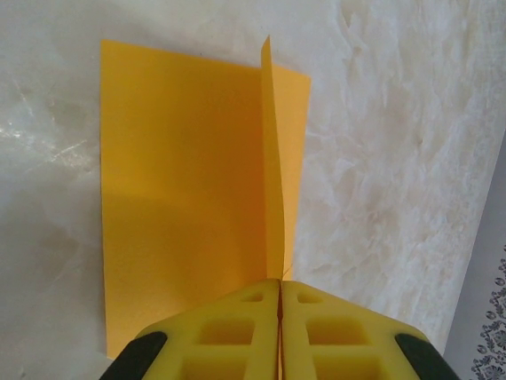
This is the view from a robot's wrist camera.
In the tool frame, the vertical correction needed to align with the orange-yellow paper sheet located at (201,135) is 0.03m up.
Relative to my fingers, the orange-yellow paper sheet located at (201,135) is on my left.
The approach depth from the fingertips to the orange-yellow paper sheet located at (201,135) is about 0.05m.
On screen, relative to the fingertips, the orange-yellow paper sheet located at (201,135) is higher.
